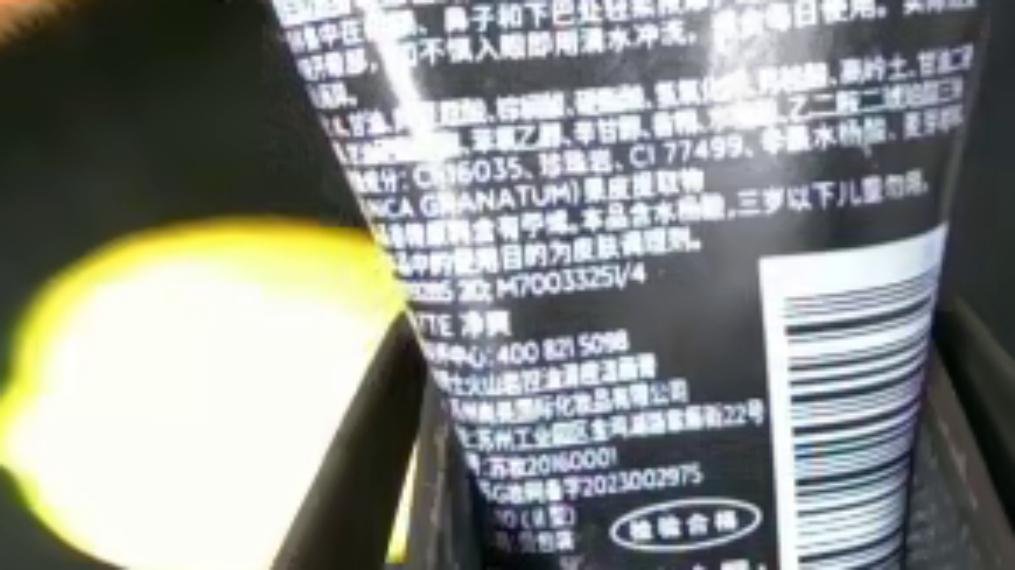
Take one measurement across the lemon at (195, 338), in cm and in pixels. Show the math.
True size ≈ 6.3 cm
Edge pixels: (88, 553), (254, 222)
Size in the image = √((254 - 88)² + (553 - 222)²) = 370 px
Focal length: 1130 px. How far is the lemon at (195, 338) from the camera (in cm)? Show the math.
Depth = focal length · true size / size in the image = 1130 · 6.3 / 370 = 19.2 cm
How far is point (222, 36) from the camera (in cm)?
21.5
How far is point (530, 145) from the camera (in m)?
0.08
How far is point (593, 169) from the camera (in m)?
0.08
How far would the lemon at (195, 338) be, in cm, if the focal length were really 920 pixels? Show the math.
Depth = focal length · true size / size in the image = 920 · 6.3 / 370 = 15.7 cm
